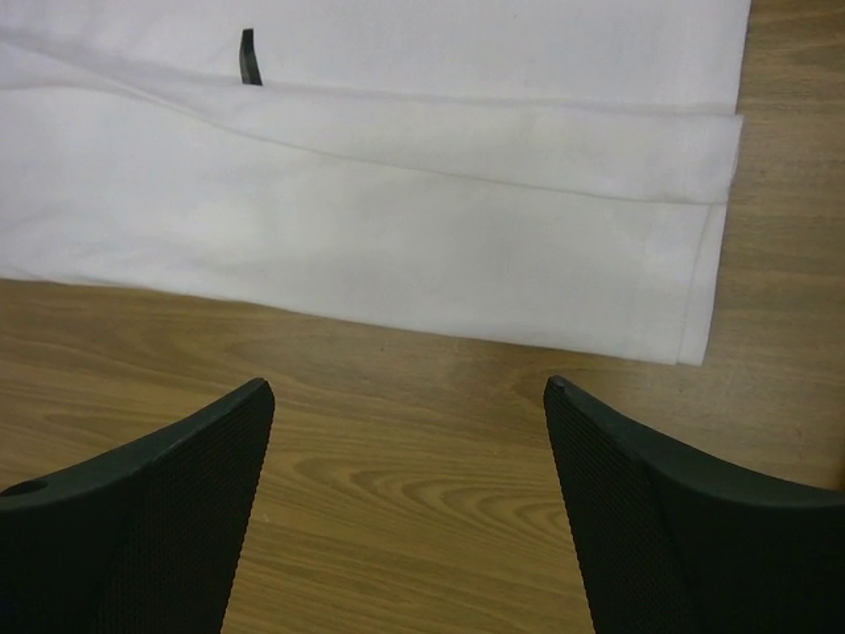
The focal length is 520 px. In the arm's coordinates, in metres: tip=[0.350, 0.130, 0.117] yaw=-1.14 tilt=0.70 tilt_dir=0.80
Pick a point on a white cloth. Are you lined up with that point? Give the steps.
White cloth: pixel (439, 165)
Going straight down, the gripper lands at: (474, 315)
Gap right in the image ≈ -0.016 m
Gap up in the image ≈ 0.068 m
Image right, in the arm's axes = (cos(yaw), sin(yaw)) = (cos(-1.14), sin(-1.14)) = (0.418, -0.909)
Image up, in the arm's axes = (-sin(yaw), cos(yaw)) = (0.909, 0.418)
Move = gap right * image right + gap up * image up = -0.016 * (0.418, -0.909) + 0.068 * (0.909, 0.418) = (0.055, 0.043) m
New position = tip + move = (0.350, 0.130) + (0.055, 0.043) = (0.405, 0.173) m
Distance to move = sqrt(0.055^2 + 0.043^2) = 0.070 m
Lined up (within 0.02 m)? 0.070 >= 0.02, so no
